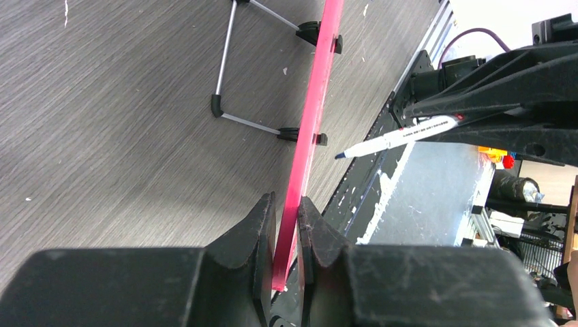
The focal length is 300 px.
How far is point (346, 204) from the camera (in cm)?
49.1
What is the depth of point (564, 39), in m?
0.17
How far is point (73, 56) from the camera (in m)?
0.25
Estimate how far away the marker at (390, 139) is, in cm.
19.1
